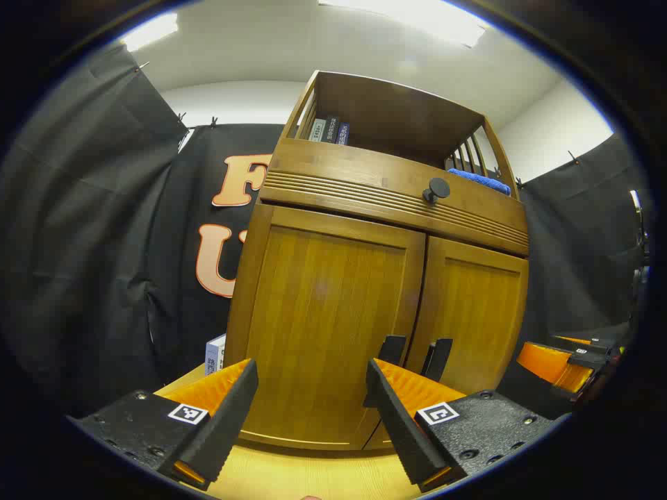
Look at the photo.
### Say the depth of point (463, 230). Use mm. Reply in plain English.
From the viewpoint of this photo, point (463, 230) is 333 mm away.

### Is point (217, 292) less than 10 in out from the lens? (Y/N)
N

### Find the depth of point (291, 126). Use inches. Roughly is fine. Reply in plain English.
The distance from the camera to point (291, 126) is 15 in.

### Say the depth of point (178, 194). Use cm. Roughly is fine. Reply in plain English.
The z-distance from the camera to point (178, 194) is 75 cm.

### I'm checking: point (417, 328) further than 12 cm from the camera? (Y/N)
Y

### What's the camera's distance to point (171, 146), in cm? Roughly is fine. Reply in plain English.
Relative to the camera, point (171, 146) sits at a depth of 74 cm.

